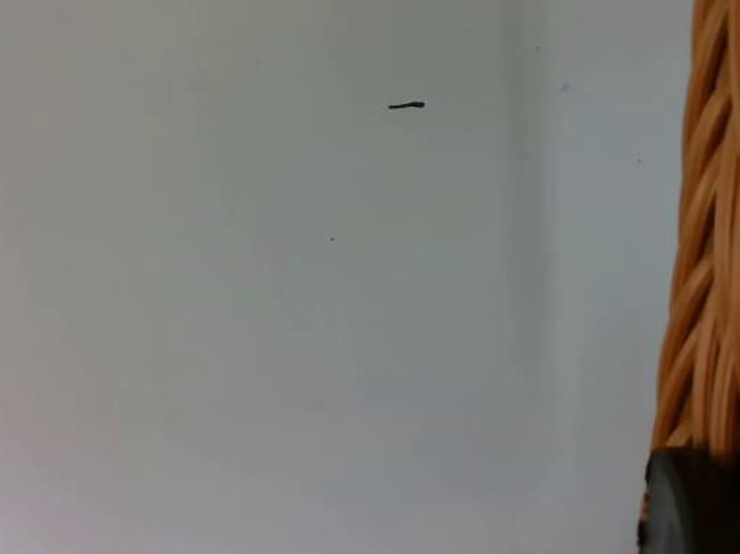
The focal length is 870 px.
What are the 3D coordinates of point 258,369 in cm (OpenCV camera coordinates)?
(-4.1, 3.4, 32.1)

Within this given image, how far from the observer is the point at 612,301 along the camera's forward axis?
1.209 ft

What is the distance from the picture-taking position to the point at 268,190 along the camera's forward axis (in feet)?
1.01

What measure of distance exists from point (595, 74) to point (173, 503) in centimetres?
22.9

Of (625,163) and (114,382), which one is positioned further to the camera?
(625,163)

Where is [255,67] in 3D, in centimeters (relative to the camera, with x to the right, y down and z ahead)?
(-3.9, -7.1, 29.9)

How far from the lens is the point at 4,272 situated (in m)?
0.29

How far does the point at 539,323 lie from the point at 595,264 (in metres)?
0.04

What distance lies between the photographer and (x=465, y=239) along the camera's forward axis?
339mm

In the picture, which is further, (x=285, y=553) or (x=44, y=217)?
(x=285, y=553)

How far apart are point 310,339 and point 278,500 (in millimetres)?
63

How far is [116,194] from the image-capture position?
29.3 cm

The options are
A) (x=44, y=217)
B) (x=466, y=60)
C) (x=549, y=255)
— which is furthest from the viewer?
(x=549, y=255)

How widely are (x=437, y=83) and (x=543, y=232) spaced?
2.99 inches

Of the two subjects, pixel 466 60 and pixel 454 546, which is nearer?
pixel 466 60

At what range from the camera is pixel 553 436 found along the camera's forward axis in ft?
1.22

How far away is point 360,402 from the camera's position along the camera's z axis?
338 millimetres

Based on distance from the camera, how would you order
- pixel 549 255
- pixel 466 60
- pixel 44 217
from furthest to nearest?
pixel 549 255 > pixel 466 60 > pixel 44 217

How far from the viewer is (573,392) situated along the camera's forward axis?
1.216 feet

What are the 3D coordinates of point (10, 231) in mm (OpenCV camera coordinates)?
(-114, -15, 284)

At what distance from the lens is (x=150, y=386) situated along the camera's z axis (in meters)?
0.31

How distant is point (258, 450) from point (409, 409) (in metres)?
0.06
